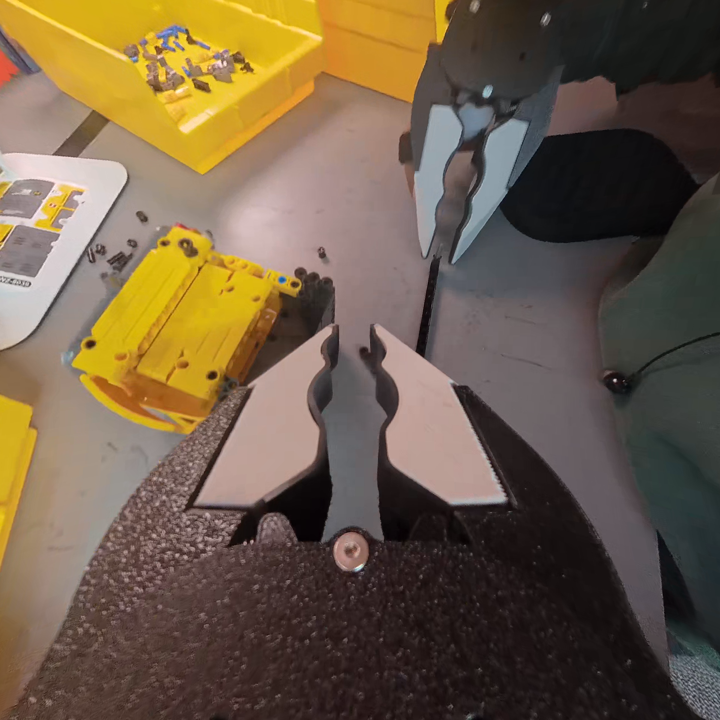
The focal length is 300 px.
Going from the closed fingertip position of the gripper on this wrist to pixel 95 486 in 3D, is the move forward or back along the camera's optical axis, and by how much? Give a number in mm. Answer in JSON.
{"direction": "forward", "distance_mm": 55}

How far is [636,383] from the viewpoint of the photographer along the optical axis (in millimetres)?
204

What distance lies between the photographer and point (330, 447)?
21.6 centimetres

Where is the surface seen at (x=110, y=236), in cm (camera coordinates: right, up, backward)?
(-24.2, 12.0, -29.3)

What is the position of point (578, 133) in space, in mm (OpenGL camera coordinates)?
(225, 233, -310)

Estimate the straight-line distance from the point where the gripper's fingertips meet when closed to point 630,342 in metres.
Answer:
0.202

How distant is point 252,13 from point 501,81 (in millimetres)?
345

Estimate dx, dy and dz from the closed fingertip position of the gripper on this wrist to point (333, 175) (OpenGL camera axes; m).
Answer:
(-0.028, 0.183, -0.169)

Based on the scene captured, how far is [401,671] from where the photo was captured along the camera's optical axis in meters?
0.040

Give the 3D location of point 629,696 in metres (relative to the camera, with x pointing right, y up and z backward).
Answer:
(0.034, -0.043, -0.038)

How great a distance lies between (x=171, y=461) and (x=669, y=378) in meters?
0.261

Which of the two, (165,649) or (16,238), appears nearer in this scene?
(165,649)

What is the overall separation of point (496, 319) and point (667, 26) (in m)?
0.264

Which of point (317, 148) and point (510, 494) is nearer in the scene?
point (510, 494)

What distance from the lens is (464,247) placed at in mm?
252

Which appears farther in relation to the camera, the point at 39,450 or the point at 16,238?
the point at 16,238

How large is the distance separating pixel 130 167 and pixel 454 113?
0.339 metres

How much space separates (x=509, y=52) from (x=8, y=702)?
18.88 inches

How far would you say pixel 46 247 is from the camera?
28.0 cm

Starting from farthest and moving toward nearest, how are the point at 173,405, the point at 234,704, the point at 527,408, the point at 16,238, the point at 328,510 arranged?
the point at 16,238 > the point at 527,408 > the point at 328,510 > the point at 173,405 > the point at 234,704

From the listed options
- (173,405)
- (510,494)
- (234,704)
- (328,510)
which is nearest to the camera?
(234,704)

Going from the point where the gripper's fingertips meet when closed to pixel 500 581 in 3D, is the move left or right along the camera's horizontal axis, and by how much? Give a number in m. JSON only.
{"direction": "right", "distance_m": 0.022}

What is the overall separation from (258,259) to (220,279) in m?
0.123

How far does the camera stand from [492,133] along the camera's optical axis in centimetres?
21.2

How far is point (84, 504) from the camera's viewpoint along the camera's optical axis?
0.204m

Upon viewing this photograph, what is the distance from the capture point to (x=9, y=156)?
332 millimetres

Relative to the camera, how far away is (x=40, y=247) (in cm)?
27.8
